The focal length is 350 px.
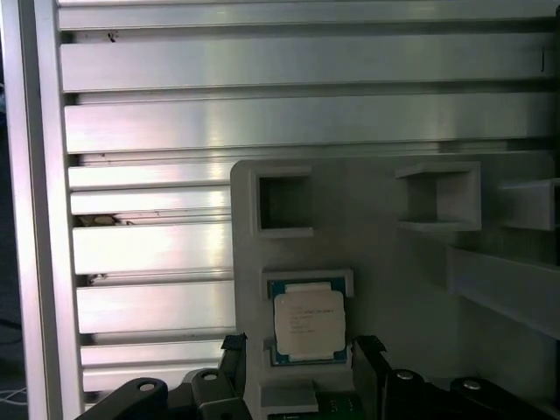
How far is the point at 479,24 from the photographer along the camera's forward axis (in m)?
0.230

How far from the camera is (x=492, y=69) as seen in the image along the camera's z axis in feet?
0.759

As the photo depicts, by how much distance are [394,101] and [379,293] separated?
128 millimetres

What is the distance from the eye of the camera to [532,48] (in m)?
0.231

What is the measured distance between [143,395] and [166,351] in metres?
0.152

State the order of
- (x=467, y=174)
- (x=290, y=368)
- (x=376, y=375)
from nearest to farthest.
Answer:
1. (x=376, y=375)
2. (x=467, y=174)
3. (x=290, y=368)

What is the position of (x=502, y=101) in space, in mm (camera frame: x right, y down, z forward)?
(151, -77, 232)

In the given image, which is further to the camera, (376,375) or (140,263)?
(140,263)

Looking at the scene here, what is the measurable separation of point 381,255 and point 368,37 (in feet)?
0.474

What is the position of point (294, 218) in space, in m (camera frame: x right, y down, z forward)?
(0.009, 0.003, 0.224)

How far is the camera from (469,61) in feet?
0.756

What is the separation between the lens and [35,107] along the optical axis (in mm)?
223

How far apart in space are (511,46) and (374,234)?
158 mm

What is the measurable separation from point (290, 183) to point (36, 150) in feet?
0.550

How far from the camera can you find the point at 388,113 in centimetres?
23.0

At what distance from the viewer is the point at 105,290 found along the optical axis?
228 millimetres

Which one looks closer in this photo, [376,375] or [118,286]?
[376,375]

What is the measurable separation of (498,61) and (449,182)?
97 millimetres

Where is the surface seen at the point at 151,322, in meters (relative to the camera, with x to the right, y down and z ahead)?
(-0.086, 0.072, 0.231)

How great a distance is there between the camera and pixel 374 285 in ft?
0.748

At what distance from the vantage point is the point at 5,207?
1091 mm

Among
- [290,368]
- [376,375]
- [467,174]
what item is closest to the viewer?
[376,375]

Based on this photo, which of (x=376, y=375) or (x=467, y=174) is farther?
(x=467, y=174)
